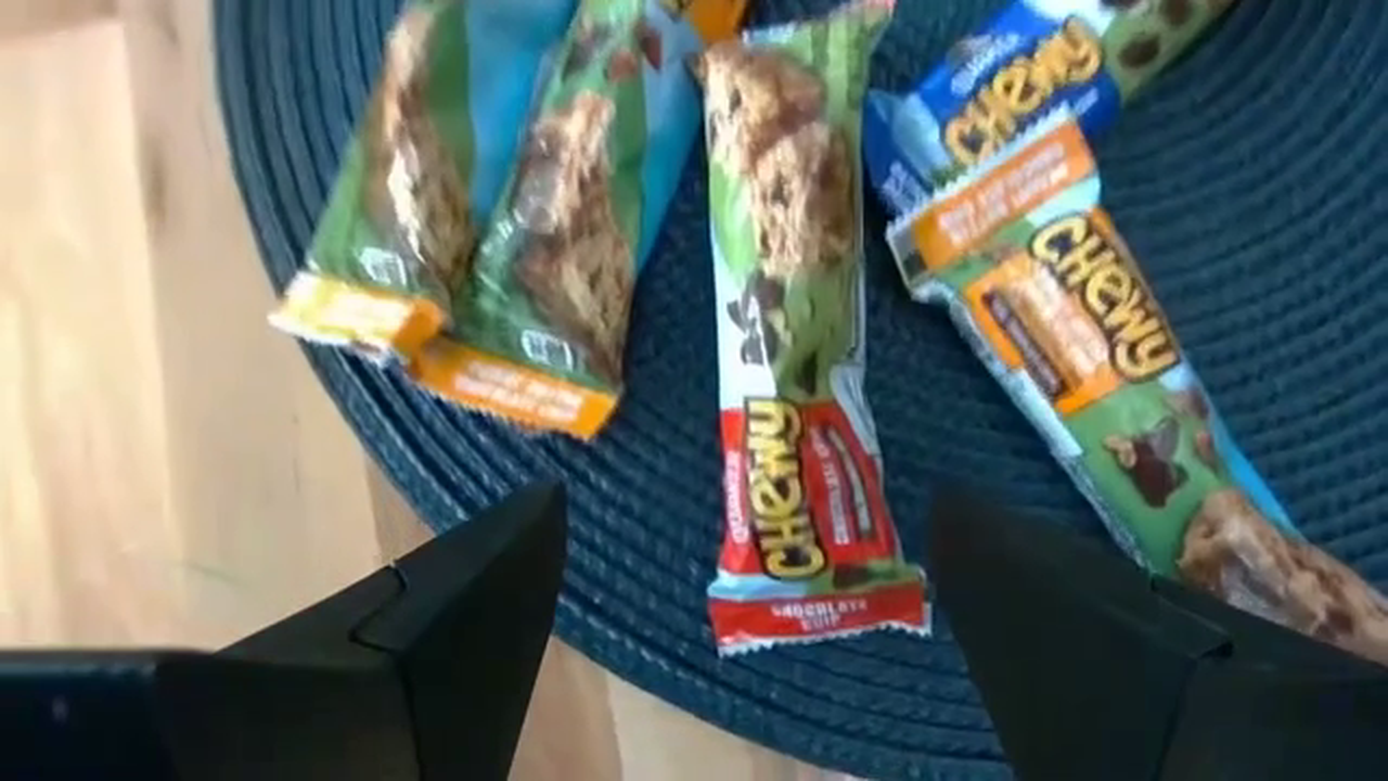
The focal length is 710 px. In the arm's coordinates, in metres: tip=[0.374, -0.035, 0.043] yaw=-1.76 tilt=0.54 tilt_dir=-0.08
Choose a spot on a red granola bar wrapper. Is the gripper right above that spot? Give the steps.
Red granola bar wrapper: pixel (816, 582)
Where the gripper would land: (762, 520)
Offset right in the image ≈ 0.009 m
Offset up in the image ≈ -0.011 m
Image right, in the arm's axes = (cos(yaw), sin(yaw)) = (cos(-1.76), sin(-1.76)) = (-0.188, -0.982)
Image up, in the arm's axes = (-sin(yaw), cos(yaw)) = (0.982, -0.188)
Move = offset right * image right + offset up * image up = 0.009 * (-0.188, -0.982) + (-0.011) * (0.982, -0.188) = (-0.012, -0.007) m
Goal = tip + move = (0.374, -0.035) + (-0.012, -0.007) = (0.362, -0.042) m
Distance to move = sqrt((-0.012)^2 + (-0.007)^2) = 0.014 m
Lined up (within 0.02 m)? 0.014 < 0.02, so yes
